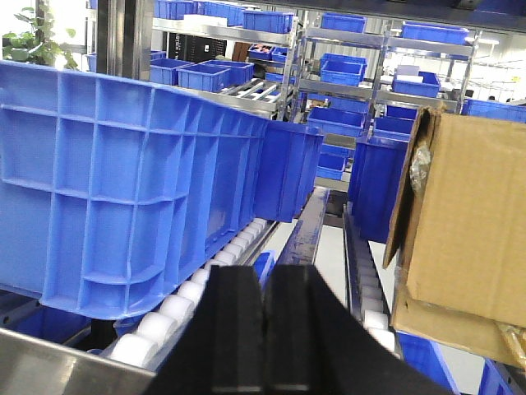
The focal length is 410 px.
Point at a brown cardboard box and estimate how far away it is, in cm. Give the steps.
Pixel: (460, 223)
Endpoints: (454, 113), (454, 347)
Size in the image = 347 - 113 = 234 px
True size ≈ 21.7 cm
Distance = focal length · true size / size in the image = 410 · 21.7 / 234 = 38.0 cm
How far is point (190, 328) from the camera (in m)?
0.085
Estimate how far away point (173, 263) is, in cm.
36.9
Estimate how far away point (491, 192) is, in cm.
35.9
